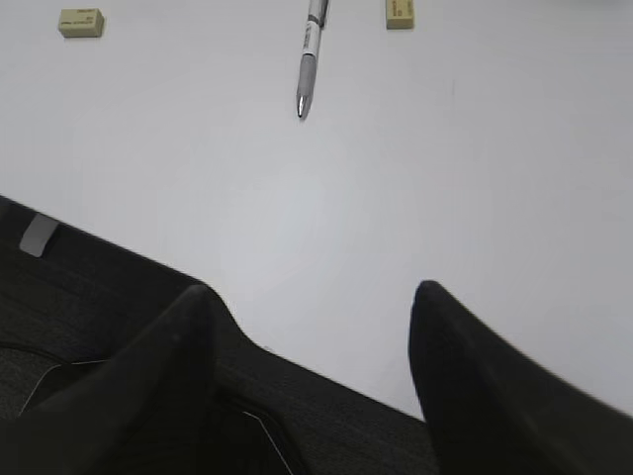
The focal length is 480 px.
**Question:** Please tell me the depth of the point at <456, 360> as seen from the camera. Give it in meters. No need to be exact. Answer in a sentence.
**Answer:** From where the picture was taken, the point at <456, 360> is about 0.09 meters away.

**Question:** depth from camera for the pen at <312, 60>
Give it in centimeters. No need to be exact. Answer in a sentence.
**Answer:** Along the camera's viewing axis, the pen at <312, 60> is 38 centimeters out.

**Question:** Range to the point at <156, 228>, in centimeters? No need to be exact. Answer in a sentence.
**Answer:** Measured from the camera, the point at <156, 228> is 35 centimeters away.

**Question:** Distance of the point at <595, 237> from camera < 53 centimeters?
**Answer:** Yes.

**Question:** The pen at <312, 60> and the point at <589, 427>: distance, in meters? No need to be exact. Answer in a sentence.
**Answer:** The segment joining the pen at <312, 60> and the point at <589, 427> has a length of 0.36 meters.

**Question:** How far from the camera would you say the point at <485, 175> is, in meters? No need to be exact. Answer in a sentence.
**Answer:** The distance from the camera to the point at <485, 175> is 0.35 meters.

